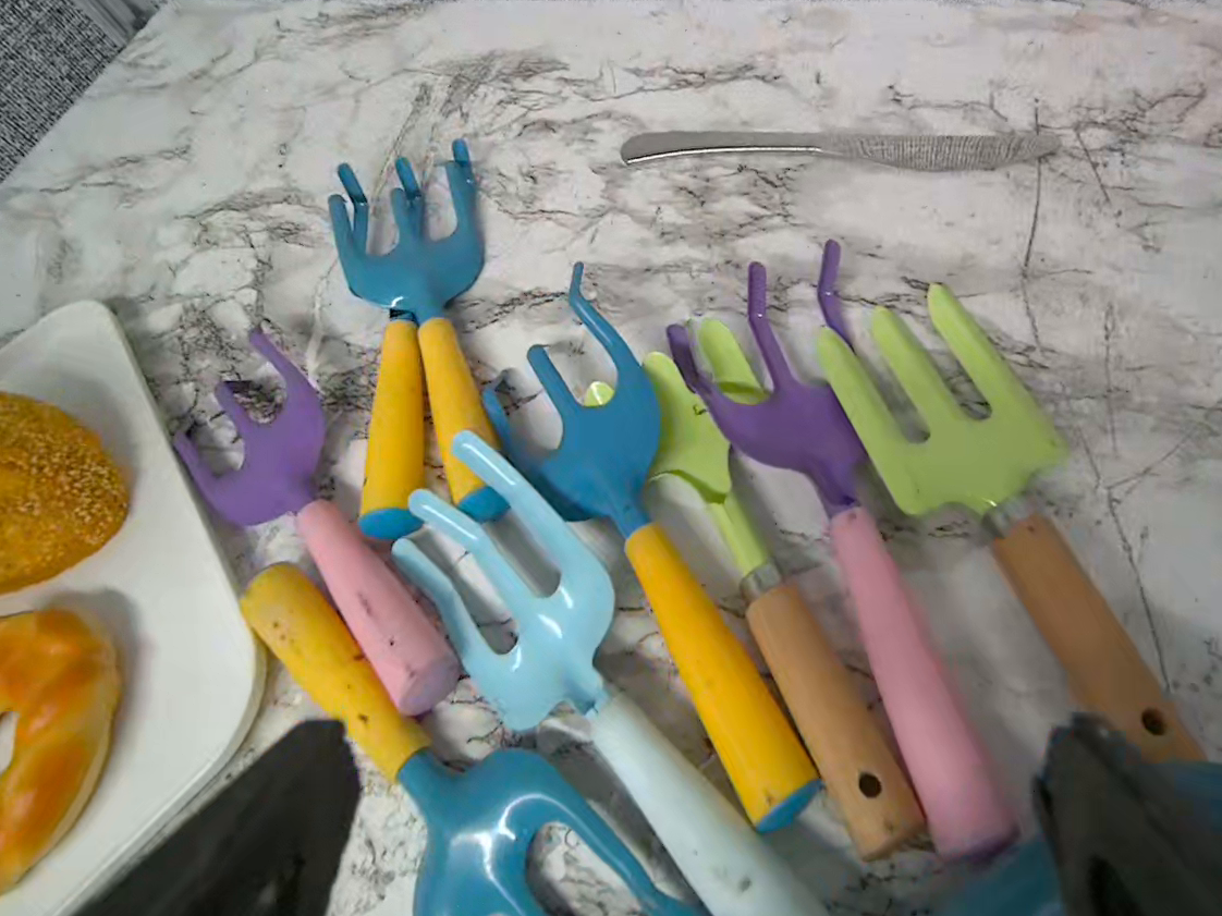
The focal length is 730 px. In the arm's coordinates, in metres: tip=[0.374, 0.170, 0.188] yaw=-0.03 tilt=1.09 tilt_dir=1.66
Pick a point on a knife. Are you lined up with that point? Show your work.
Knife: at (831, 148)
Going straight down, the gripper lands at: (816, 850)
Gap right in the picture ≈ 0.032 m
Gap up in the picture ≈ 0.293 m
Picture right, in the arm's axes = (cos(yaw), sin(yaw)) = (cos(-0.03), sin(-0.03)) = (1.000, -0.030)
Picture up, in the arm's axes = (-sin(yaw), cos(yaw)) = (0.030, 1.000)
Move = gap right × picture right + gap up × picture up = 0.032 × (1.000, -0.030) + 0.293 × (0.030, 1.000) = (0.041, 0.292) m
Target = tip + move = (0.374, 0.170) + (0.041, 0.292) = (0.415, 0.462) m
Length of the move = √(0.041² + 0.292²) = 0.295 m
Lined up (within 0.02 m)? 0.295 ≥ 0.02, so no
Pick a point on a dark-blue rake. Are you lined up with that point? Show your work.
Dark-blue rake: at (485, 811)
Going straight down, the gripper lands at: (816, 850)
Gap right in the picture ≈ -0.113 m
Gap up in the picture ≈ 0.009 m
Picture right, in the arm's axes = (cos(yaw), sin(yaw)) = (cos(-0.03), sin(-0.03)) = (1.000, -0.030)
Picture up, in the arm's axes = (-sin(yaw), cos(yaw)) = (0.030, 1.000)
Move = gap right × picture right + gap up × picture up = -0.113 × (1.000, -0.030) + 0.009 × (0.030, 1.000) = (-0.113, 0.012) m
Target = tip + move = (0.374, 0.170) + (-0.113, 0.012) = (0.261, 0.182) m
Length of the move = √((-0.113)² + 0.012²) = 0.114 m
Lined up (within 0.02 m)? 0.114 ≥ 0.02, so no
